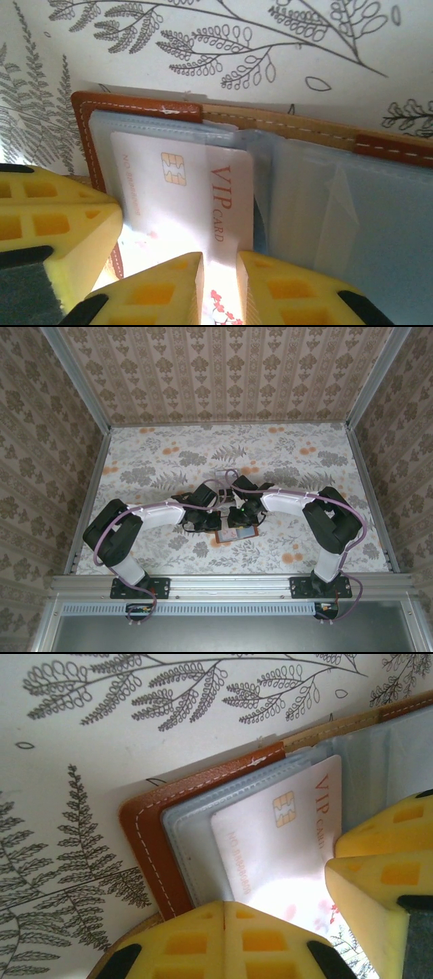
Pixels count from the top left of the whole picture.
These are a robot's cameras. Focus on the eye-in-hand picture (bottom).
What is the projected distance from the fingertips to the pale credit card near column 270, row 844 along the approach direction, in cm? 1 centimeter in the pointing direction.
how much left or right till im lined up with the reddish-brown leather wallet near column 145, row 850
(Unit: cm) It comes to 2 centimeters to the left.
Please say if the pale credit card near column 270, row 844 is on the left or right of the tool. My answer: right.
